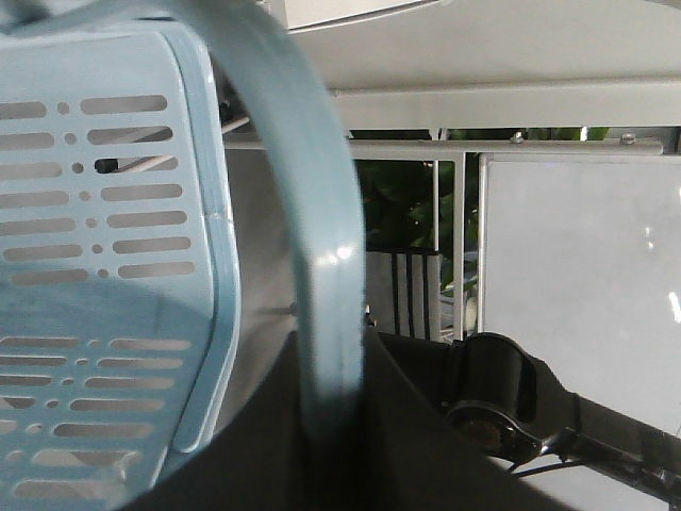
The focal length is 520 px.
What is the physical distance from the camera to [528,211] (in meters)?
1.102

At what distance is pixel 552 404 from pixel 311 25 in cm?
38.5

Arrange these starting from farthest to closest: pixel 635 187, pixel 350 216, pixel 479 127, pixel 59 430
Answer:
pixel 479 127, pixel 635 187, pixel 59 430, pixel 350 216

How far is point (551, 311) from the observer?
1.160 metres

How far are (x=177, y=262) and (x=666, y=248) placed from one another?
3.398 ft

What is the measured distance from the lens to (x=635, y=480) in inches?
15.91

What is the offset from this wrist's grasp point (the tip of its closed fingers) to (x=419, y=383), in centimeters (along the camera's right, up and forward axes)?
(7.6, -9.7, 32.2)

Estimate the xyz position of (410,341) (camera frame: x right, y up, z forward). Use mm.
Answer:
(75, -100, 484)

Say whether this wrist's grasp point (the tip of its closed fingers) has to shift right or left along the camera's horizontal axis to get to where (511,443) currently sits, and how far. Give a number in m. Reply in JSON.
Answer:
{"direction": "right", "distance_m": 0.135}

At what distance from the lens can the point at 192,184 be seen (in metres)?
0.298

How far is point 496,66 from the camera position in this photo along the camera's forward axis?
1277mm

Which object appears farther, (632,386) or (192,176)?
(632,386)

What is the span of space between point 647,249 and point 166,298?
102.6 centimetres

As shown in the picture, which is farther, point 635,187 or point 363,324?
point 635,187

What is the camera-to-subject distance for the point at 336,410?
8.4cm

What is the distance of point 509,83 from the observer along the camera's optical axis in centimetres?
128.5

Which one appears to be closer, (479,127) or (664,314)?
(664,314)

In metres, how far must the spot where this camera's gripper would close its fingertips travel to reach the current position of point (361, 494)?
0.041

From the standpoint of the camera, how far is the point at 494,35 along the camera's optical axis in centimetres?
125.8

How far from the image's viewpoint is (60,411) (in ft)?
0.892

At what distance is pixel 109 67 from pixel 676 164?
103.3cm

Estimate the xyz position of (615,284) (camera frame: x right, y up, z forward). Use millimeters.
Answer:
(590, -107, 1090)

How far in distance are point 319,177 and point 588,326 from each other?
4.016ft

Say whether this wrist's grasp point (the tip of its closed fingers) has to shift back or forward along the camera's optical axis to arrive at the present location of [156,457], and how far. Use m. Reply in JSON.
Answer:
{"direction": "forward", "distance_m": 0.119}

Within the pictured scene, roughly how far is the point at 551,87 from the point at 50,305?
4.027 ft

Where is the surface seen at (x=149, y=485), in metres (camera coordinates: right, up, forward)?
(-0.078, -0.110, 0.230)

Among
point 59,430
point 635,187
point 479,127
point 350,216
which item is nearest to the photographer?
point 350,216
